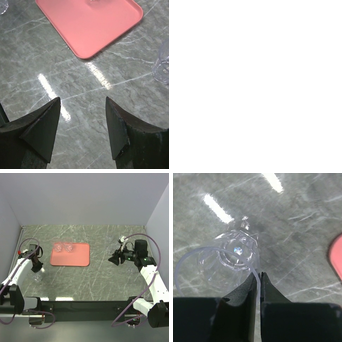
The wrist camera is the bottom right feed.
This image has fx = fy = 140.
Q1. Tell me how far into the scene the spot at [223, 187] sits, measured from the camera.
A1. 18.2 centimetres

Q2. Could you tell me how far apart the spot at [331, 334] and the spot at [265, 279] really are?
A2. 9.1 centimetres

Q3. Is it the spot at [240, 210] or the spot at [331, 334] that's farther from the camera?
A3. the spot at [240, 210]

Q4. How far back from the lens is the spot at [218, 193]?
A4. 18.6 centimetres

Q5. How far from the camera would you say the spot at [214, 218] is?
A5. 19.9 centimetres

Q6. At what distance from the camera does the spot at [265, 279] appear?
A6. 11.8 centimetres

Q7. Depth reading at the spot at [200, 227]?
A7. 20.5 centimetres

Q8. What's the as-the-crow-flies distance from the spot at [214, 218] to the spot at [240, 210]?
A8. 3.8 centimetres

